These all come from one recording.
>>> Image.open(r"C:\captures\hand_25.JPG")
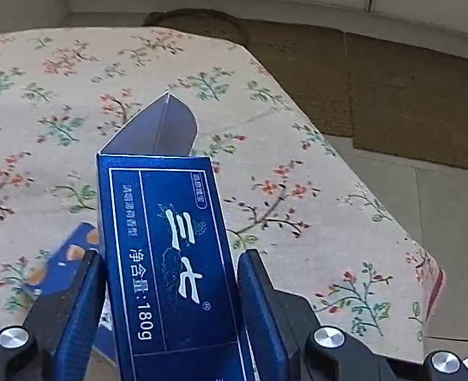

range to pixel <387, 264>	9.2 inches.
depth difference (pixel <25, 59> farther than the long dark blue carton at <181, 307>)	9.3 inches.
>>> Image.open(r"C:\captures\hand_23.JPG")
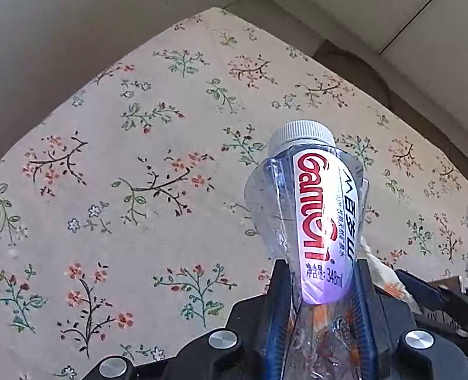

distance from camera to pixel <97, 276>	8.8 inches.
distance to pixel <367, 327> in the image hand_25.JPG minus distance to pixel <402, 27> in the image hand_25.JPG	-24.3 inches.
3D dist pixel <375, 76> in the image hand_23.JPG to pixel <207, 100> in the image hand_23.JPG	30.2 inches.
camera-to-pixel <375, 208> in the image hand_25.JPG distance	10.2 inches.
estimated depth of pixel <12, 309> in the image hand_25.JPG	8.1 inches.
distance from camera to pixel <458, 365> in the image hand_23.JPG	2.3 inches.
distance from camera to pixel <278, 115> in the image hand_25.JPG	11.9 inches.
